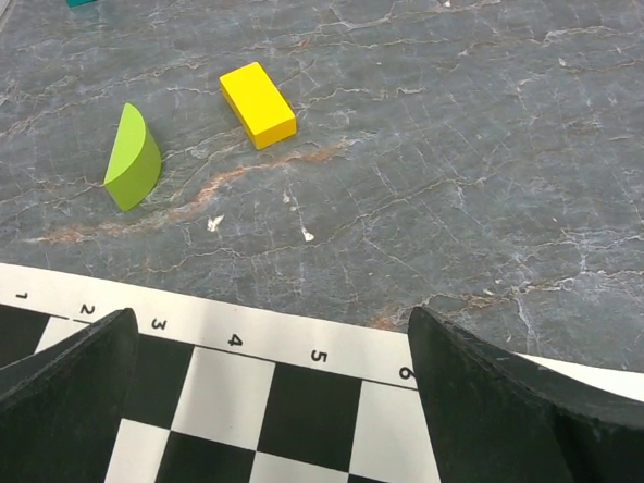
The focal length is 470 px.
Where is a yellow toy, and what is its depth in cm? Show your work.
Location: (257, 102)
Endpoints: (238, 117), (279, 92)
Span in pixels = √((279 - 238)² + (117 - 92)²) = 48 px
Physical span ≈ 2.6 cm
Distance = focal length × physical span / span in pixels = 470 × 2.6 / 48 = 25.5 cm
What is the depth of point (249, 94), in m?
0.26
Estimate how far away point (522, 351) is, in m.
0.19
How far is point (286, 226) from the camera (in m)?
0.23
